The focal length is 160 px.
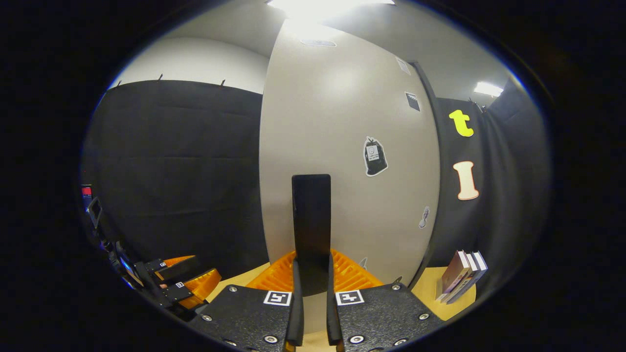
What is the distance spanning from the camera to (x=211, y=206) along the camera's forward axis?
539mm

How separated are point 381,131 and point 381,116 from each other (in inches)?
0.90

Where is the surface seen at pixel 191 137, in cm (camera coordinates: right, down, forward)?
(-50.8, -19.9, 48.2)

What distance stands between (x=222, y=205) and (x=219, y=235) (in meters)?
0.16

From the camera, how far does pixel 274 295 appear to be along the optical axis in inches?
2.38

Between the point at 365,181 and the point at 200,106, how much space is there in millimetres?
756

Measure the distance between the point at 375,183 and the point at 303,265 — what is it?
0.394ft

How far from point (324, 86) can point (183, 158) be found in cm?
62.5

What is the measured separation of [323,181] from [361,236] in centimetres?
10.2

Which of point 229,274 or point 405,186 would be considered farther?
point 229,274

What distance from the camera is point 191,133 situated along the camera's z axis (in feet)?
1.58

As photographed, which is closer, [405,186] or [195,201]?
[405,186]

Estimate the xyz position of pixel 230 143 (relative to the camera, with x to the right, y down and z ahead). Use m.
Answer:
(-0.373, -0.184, 0.614)

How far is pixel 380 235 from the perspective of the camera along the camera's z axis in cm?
17.0

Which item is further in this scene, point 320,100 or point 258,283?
point 320,100

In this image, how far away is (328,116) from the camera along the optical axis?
14.9 cm

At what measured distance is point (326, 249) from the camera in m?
0.11

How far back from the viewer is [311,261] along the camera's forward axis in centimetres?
11.4

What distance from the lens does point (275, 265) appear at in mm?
106

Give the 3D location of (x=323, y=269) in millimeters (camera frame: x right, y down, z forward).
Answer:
(8, 89, 116)

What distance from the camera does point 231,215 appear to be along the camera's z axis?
1.965 feet

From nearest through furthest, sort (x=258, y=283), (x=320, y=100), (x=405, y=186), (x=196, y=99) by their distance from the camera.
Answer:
(x=258, y=283)
(x=320, y=100)
(x=405, y=186)
(x=196, y=99)

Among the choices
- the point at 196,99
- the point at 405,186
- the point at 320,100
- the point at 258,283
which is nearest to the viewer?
the point at 258,283
